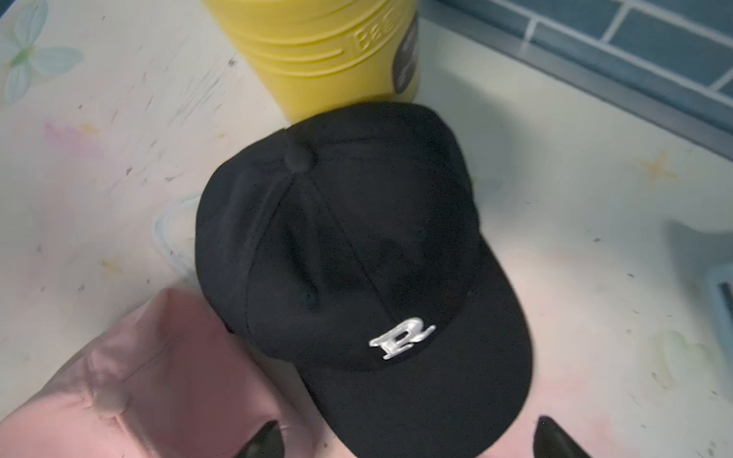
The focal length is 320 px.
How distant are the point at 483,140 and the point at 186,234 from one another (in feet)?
0.905

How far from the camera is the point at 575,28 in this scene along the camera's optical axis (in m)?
0.275

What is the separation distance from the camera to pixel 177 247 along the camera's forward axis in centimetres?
30.5

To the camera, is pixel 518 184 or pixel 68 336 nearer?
pixel 518 184

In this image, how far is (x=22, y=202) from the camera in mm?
348

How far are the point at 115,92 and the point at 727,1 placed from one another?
517 mm

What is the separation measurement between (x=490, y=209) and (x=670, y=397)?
0.598ft

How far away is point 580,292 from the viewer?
9.27 inches

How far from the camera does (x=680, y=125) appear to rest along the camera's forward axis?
10.05 inches

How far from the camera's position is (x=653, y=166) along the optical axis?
248 mm

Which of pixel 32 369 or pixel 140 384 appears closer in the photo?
pixel 140 384

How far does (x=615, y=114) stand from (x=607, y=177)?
57 millimetres

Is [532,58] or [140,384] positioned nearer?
[140,384]

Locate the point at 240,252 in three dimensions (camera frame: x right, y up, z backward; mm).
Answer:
(-66, -12, -179)

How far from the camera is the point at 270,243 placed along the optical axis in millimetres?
173

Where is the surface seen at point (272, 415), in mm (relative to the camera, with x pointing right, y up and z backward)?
(-65, -124, -231)

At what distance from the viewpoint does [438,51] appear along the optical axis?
0.310 meters

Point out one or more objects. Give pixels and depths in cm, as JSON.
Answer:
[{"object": "yellow cup", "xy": [324, 40], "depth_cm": 15.9}, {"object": "black cap", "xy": [333, 248], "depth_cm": 17.6}]
